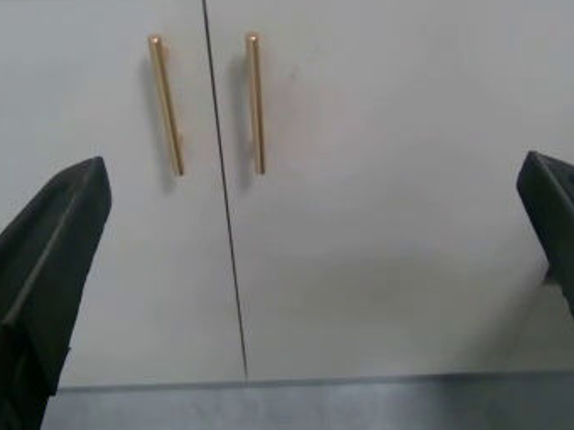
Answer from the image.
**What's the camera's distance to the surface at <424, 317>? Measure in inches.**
31.2 inches or so.

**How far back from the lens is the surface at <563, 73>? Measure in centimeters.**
Approximately 51.6 centimeters.

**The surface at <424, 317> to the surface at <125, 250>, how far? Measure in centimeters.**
~42.6 centimeters

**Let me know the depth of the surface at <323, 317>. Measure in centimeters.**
Close to 77.8 centimeters.

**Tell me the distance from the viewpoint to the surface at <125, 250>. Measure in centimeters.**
It's 65.0 centimeters away.

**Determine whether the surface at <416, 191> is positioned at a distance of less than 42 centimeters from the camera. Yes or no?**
No

